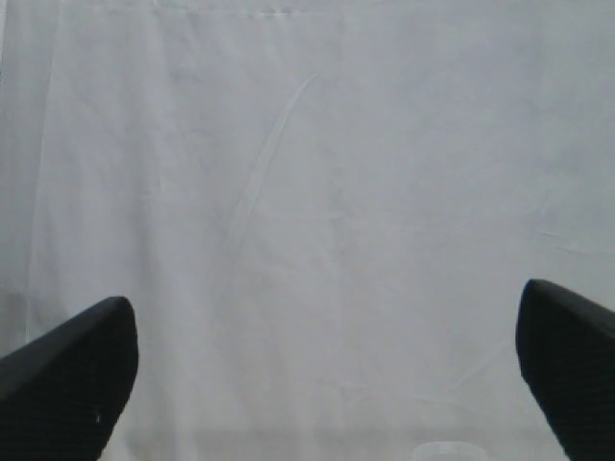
(1) How far into the scene is pixel <74, 304>, counting from the camera?
Options: 849 mm | 1824 mm
Solution: 849 mm
(2) How far into the scene is pixel <456, 81>, counting from the camera?
Options: 1122 mm | 706 mm
Solution: 706 mm
(3) How far into the scene is pixel <233, 94>, counting from the camera?
Options: 415 mm | 791 mm
Solution: 791 mm
(4) How far into the scene is pixel <426, 330>, counting from the camera?
Options: 699 mm | 371 mm | 104 mm | 197 mm
Solution: 699 mm
